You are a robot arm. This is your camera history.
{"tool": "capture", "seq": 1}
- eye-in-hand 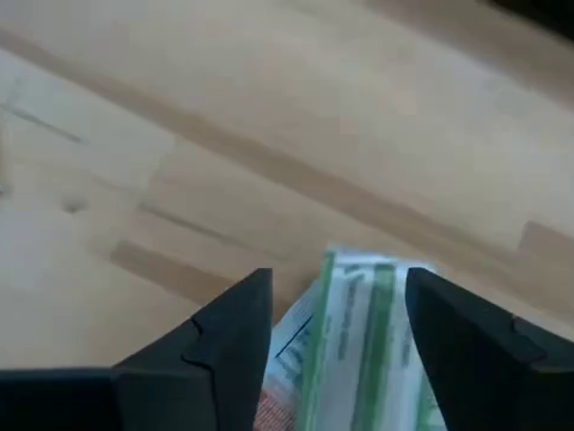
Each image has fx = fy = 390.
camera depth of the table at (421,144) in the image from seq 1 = 5.2 inches
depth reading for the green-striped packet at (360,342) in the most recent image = 4.6 inches
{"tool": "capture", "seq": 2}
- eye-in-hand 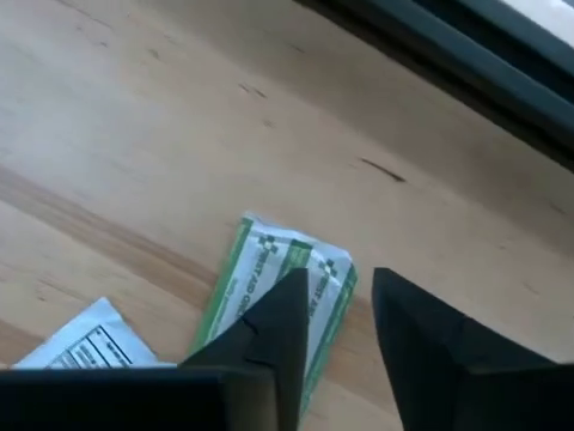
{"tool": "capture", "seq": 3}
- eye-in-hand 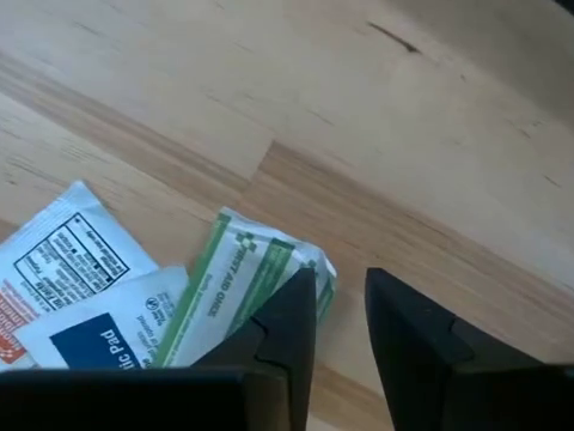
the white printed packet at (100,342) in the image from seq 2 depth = 4.7 inches
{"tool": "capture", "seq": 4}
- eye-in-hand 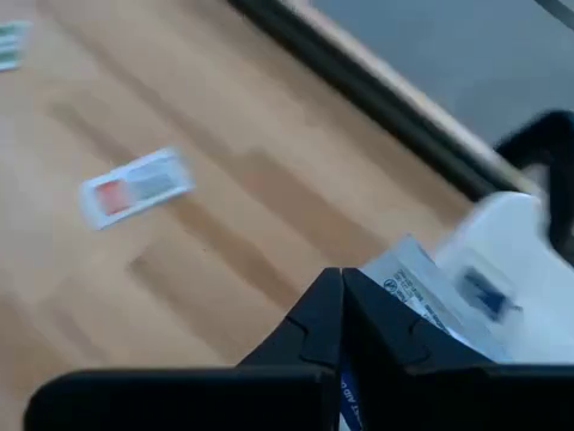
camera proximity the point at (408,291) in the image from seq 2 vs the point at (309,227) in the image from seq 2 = the point at (408,291) in the image from seq 2
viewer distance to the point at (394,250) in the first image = 4.9 inches
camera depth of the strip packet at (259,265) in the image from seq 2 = 4.6 inches
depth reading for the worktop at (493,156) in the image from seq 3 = 4.0 inches
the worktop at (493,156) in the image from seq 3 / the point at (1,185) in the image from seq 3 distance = 5.2 inches
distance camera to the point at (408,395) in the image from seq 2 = 3.0 inches
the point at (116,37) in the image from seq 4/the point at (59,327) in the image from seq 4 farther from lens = the point at (116,37) in the image from seq 4
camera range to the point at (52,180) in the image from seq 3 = 4.2 inches
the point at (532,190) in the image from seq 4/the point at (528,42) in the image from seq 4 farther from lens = the point at (528,42) in the image from seq 4
